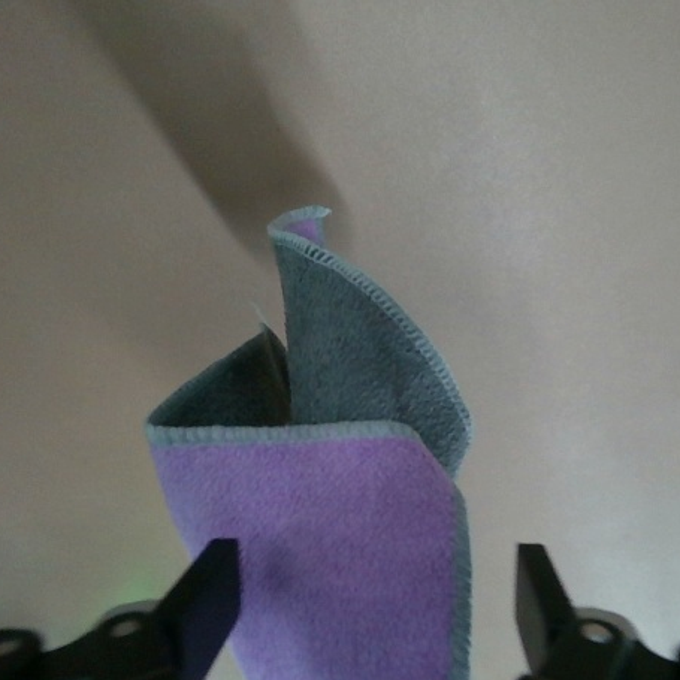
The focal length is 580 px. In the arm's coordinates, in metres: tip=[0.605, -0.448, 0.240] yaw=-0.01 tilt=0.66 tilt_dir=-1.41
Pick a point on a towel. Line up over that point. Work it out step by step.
Towel: at (314, 452)
Where the gripper would land: (377, 584)
Error right in the picture: about -0.012 m
Error up in the picture: about 0.038 m
Picture right, in the arm's axes = (cos(yaw), sin(yaw)) = (cos(-0.01), sin(-0.01)) = (1.000, -0.010)
Picture up, in the arm's axes = (-sin(yaw), cos(yaw)) = (0.010, 1.000)
Move = error right * picture right + error up * picture up = -0.012 * (1.000, -0.010) + 0.038 * (0.010, 1.000) = (-0.012, 0.038) m
Goal = tip + move = (0.605, -0.448) + (-0.012, 0.038) = (0.593, -0.410) m
Distance to move = sqrt((-0.012)^2 + 0.038^2) = 0.040 m
Lined up already (within 0.02 m)? 0.040 >= 0.02, so no
